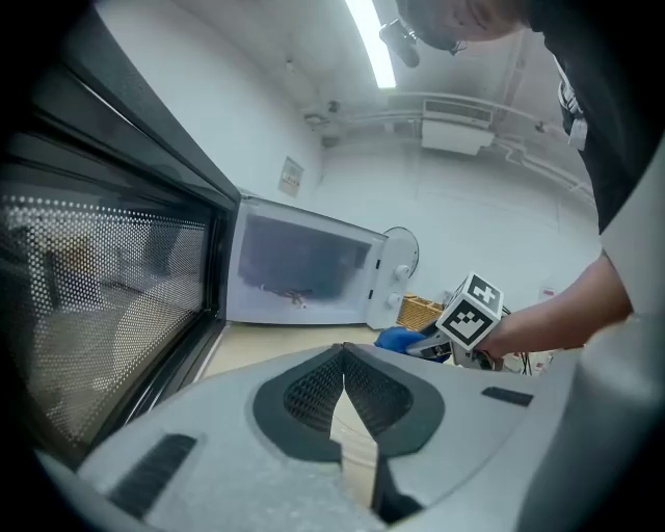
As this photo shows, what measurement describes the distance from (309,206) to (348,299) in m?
2.683

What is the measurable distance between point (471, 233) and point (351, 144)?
249.9 cm

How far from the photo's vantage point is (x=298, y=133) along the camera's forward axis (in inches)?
78.36

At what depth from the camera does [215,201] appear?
0.474 feet

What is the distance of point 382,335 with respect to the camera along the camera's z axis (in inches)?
12.76

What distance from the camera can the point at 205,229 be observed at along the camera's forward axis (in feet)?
0.524

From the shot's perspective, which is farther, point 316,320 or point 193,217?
point 316,320

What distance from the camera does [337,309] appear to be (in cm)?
39.6

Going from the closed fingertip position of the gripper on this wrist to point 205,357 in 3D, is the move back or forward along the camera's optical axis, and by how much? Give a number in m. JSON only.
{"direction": "forward", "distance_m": 0.042}

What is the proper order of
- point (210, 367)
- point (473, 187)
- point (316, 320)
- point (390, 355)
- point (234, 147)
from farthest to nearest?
point (473, 187)
point (234, 147)
point (316, 320)
point (210, 367)
point (390, 355)

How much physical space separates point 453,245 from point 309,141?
110.61 inches

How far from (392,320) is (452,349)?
213 mm

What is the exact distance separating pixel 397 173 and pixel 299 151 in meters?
1.591

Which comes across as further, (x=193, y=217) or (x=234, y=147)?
(x=234, y=147)

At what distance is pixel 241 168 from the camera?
4.860 ft

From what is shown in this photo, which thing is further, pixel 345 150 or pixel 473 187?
pixel 345 150

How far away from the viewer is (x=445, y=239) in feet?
6.297

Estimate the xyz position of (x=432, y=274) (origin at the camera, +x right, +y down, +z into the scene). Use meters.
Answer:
(1.348, 0.115, 1.998)

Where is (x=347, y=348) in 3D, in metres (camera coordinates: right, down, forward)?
(0.007, 0.055, 0.098)

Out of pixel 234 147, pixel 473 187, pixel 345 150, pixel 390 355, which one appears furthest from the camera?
pixel 345 150

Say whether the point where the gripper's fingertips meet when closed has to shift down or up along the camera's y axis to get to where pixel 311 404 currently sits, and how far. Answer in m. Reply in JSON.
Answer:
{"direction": "down", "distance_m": 0.022}

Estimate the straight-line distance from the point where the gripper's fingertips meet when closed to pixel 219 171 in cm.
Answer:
20.5

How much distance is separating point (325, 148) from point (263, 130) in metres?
1.502

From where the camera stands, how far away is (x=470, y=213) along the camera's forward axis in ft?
5.748

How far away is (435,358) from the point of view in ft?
0.782

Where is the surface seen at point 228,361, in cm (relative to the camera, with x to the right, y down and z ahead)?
(-16.2, 14.2, 18.6)

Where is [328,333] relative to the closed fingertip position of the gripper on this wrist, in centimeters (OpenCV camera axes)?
(-2.6, 10.2, 23.9)
